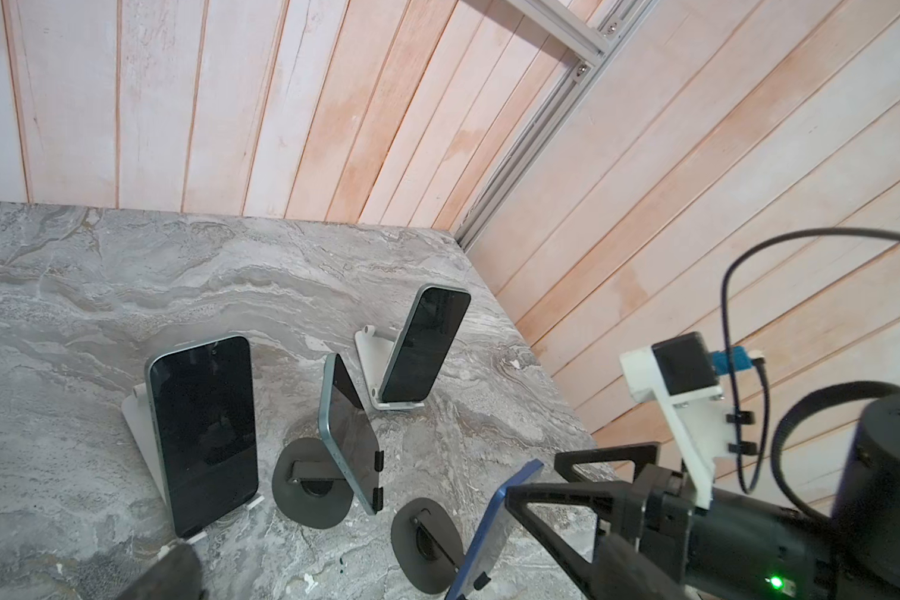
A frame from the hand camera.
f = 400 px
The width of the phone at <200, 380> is 7.0 cm.
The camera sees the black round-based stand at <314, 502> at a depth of 38.5 cm.
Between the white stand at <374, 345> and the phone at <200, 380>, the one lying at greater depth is the white stand.
